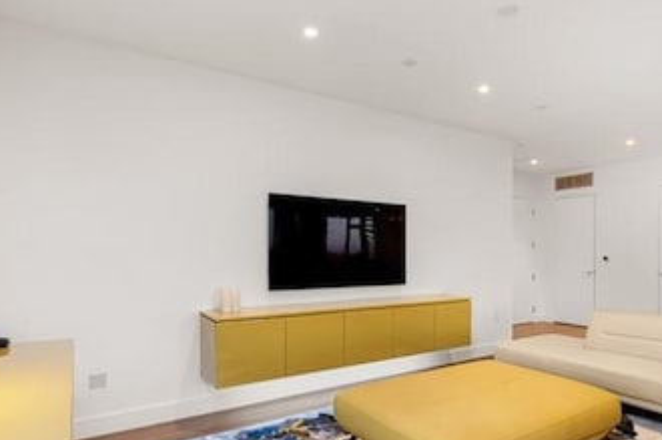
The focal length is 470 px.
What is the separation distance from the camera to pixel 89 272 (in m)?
3.33

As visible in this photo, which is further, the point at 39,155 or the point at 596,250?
the point at 596,250

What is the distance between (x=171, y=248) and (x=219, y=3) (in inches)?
66.1

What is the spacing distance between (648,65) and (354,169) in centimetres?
251

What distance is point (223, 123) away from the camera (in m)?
3.84

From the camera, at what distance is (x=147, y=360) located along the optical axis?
3.43 meters

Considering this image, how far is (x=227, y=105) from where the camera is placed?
3867 mm

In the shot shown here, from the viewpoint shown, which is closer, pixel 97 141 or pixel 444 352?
pixel 97 141

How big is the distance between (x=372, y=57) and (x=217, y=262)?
6.25 ft

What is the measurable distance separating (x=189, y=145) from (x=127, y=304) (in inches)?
47.8

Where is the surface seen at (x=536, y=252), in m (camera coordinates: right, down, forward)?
(3.47, 0.55, 7.31)

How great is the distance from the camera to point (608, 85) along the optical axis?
3.64m

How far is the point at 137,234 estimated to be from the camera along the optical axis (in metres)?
3.49

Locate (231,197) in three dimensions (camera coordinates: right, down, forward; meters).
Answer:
(-0.73, -0.15, 3.83)

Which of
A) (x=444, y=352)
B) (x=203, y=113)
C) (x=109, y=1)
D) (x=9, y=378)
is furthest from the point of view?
(x=444, y=352)

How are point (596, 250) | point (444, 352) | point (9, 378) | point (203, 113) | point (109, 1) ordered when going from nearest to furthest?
1. point (9, 378)
2. point (109, 1)
3. point (203, 113)
4. point (444, 352)
5. point (596, 250)

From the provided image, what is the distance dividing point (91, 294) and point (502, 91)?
3.50m

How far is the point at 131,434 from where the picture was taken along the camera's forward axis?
10.4 feet

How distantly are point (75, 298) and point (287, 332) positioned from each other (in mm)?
1376

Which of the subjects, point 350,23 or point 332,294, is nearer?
point 350,23

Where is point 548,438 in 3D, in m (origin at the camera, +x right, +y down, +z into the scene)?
(1.04, 1.04, 1.99)

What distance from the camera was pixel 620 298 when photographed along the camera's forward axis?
614cm

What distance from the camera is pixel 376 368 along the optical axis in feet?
14.2
